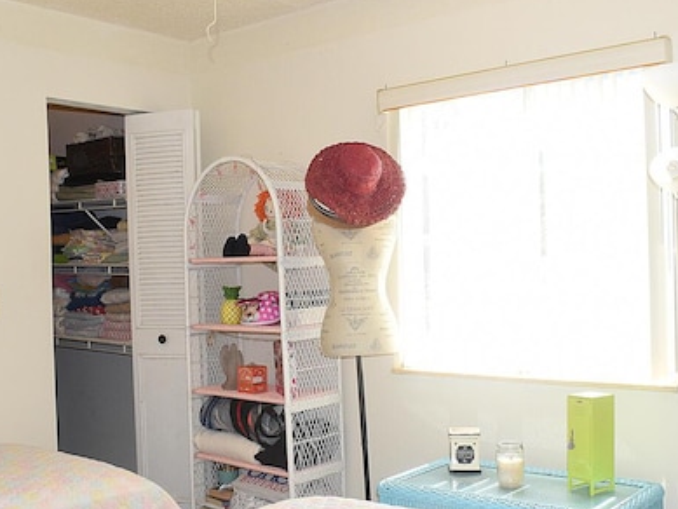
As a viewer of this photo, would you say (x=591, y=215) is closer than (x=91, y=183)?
Yes

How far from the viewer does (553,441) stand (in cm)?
319

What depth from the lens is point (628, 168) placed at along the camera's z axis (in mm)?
3070

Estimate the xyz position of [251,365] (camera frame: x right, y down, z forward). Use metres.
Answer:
(-0.39, 0.49, 3.87)

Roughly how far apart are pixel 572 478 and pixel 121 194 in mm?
2673

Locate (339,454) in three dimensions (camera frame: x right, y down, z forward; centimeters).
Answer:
(0, 87, 376)

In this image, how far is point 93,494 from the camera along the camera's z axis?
2.53m

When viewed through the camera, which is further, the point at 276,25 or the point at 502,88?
the point at 276,25

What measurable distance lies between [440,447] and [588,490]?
2.64ft

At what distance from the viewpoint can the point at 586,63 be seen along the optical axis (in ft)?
10.1

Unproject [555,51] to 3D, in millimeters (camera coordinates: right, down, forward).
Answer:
(778, -729, 3202)

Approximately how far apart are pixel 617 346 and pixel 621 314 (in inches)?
4.4

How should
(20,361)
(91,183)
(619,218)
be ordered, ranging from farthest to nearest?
(91,183), (20,361), (619,218)

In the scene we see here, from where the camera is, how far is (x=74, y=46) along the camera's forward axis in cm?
395

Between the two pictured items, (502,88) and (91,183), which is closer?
(502,88)

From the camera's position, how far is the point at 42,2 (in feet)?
12.3

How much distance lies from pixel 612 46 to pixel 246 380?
1.95 m

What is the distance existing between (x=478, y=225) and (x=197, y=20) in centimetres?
165

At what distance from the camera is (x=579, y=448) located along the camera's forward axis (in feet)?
9.15

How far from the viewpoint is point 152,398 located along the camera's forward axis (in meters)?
4.15

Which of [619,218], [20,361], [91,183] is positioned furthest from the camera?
[91,183]

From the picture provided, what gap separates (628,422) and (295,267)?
1413 mm

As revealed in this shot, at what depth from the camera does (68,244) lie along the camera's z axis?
4.76m
